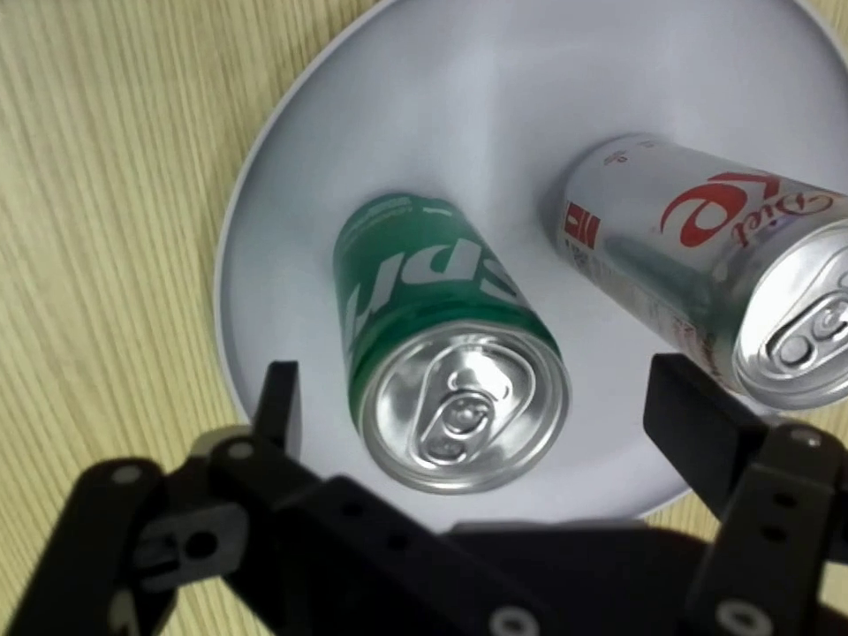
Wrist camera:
the green Sprite can near 458,389 aperture needed:
53 millimetres
true distance the plate near 458,95 to the silver Diet Coke can near 757,263:
115 millimetres
deeper of the plate near 458,95 and the green Sprite can near 458,389:
The plate
